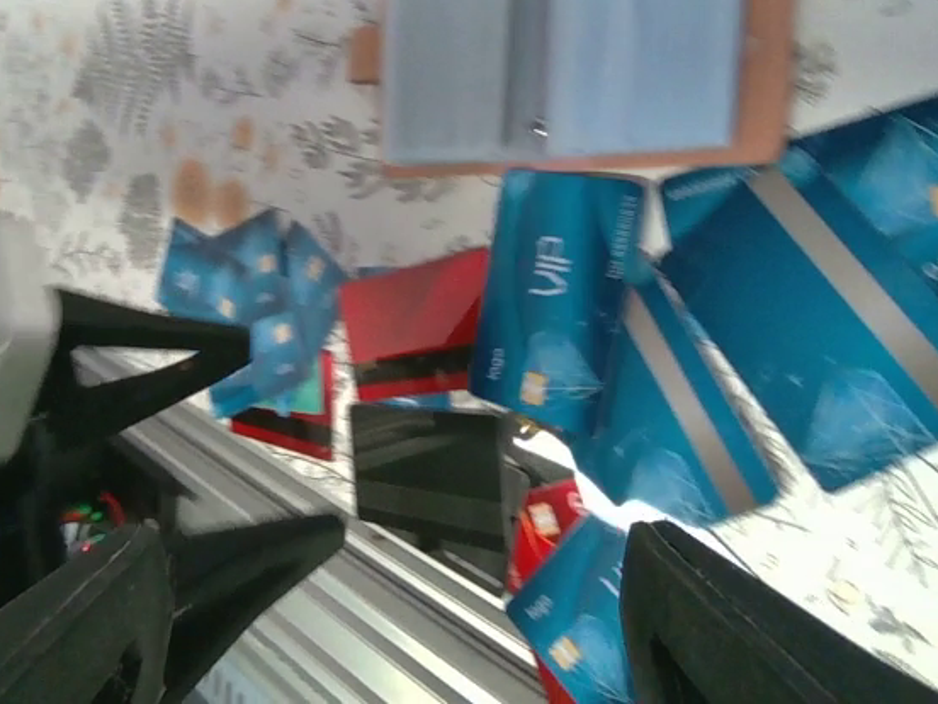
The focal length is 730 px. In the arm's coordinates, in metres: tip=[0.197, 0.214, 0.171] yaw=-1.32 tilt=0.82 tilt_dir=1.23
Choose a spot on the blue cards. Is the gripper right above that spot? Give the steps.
Blue cards: at (685, 364)
Where the gripper would land: (779, 406)
Offset right in the image ≈ -0.027 m
Offset up in the image ≈ 0.011 m
Image right, in the arm's axes = (cos(yaw), sin(yaw)) = (cos(-1.32), sin(-1.32)) = (0.248, -0.969)
Image up, in the arm's axes = (-sin(yaw), cos(yaw)) = (0.969, 0.248)
Move = offset right × image right + offset up × image up = -0.027 × (0.248, -0.969) + 0.011 × (0.969, 0.248) = (0.004, 0.029) m
Goal = tip + move = (0.197, 0.214) + (0.004, 0.029) = (0.201, 0.243) m
Length of the move = √(0.004² + 0.029²) = 0.029 m
Lined up (within 0.02 m)? 0.029 ≥ 0.02, so no
